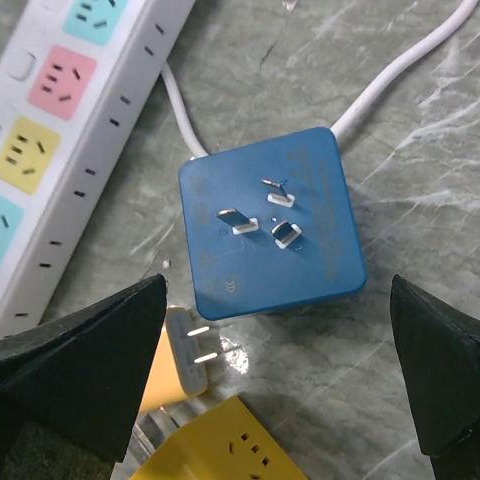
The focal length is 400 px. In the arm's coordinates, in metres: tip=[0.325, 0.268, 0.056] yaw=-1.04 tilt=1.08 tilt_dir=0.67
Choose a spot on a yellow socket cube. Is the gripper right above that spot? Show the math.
Yellow socket cube: pixel (232, 445)
Where the gripper would land: (275, 286)
Offset right in the image ~ -0.020 m
Offset up in the image ~ -0.060 m
Image right, in the arm's axes = (cos(yaw), sin(yaw)) = (cos(-1.04), sin(-1.04)) = (0.506, -0.862)
Image up, in the arm's axes = (-sin(yaw), cos(yaw)) = (0.862, 0.506)
Move = offset right * image right + offset up * image up = -0.020 * (0.506, -0.862) + (-0.060) * (0.862, 0.506) = (-0.062, -0.013) m
New position = tip + move = (0.325, 0.268) + (-0.062, -0.013) = (0.263, 0.255) m
Length of the move = sqrt((-0.062)**2 + (-0.013)**2) = 0.063 m
Lined up (within 0.02 m)? 0.063 >= 0.02, so no
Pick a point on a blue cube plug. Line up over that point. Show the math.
Blue cube plug: pixel (271, 225)
Where the gripper would land: (275, 286)
Offset right in the image ~ 0.004 m
Offset up in the image ~ 0.019 m
Image right, in the arm's axes = (cos(yaw), sin(yaw)) = (cos(-1.04), sin(-1.04)) = (0.506, -0.862)
Image up, in the arm's axes = (-sin(yaw), cos(yaw)) = (0.862, 0.506)
Move = offset right * image right + offset up * image up = 0.004 * (0.506, -0.862) + 0.019 * (0.862, 0.506) = (0.018, 0.006) m
New position = tip + move = (0.325, 0.268) + (0.018, 0.006) = (0.343, 0.274) m
Length of the move = sqrt(0.018**2 + 0.006**2) = 0.019 m
Lined up to begin with (within 0.02 m)? 0.019 < 0.02, so yes
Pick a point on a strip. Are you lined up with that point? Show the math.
Strip: pixel (52, 149)
Where the gripper would land: (275, 286)
Offset right in the image ~ -0.119 m
Offset up in the image ~ 0.071 m
Image right, in the arm's axes = (cos(yaw), sin(yaw)) = (cos(-1.04), sin(-1.04)) = (0.506, -0.862)
Image up, in the arm's axes = (-sin(yaw), cos(yaw)) = (0.862, 0.506)
Move = offset right * image right + offset up * image up = -0.119 * (0.506, -0.862) + 0.071 * (0.862, 0.506) = (0.001, 0.139) m
New position = tip + move = (0.325, 0.268) + (0.001, 0.139) = (0.326, 0.407) m
Length of the move = sqrt(0.001**2 + 0.139**2) = 0.139 m
Lined up (within 0.02 m)? 0.139 >= 0.02, so no
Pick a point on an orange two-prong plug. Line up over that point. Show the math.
Orange two-prong plug: pixel (176, 360)
Where the gripper would land: (275, 286)
Offset right in the image ~ -0.051 m
Offset up in the image ~ -0.030 m
Image right, in the arm's axes = (cos(yaw), sin(yaw)) = (cos(-1.04), sin(-1.04)) = (0.506, -0.862)
Image up, in the arm's axes = (-sin(yaw), cos(yaw)) = (0.862, 0.506)
Move = offset right * image right + offset up * image up = -0.051 * (0.506, -0.862) + (-0.030) * (0.862, 0.506) = (-0.052, 0.029) m
New position = tip + move = (0.325, 0.268) + (-0.052, 0.029) = (0.273, 0.297) m
Length of the move = sqrt((-0.052)**2 + 0.029**2) = 0.060 m
Lined up to begin with (within 0.02 m)? 0.060 >= 0.02, so no
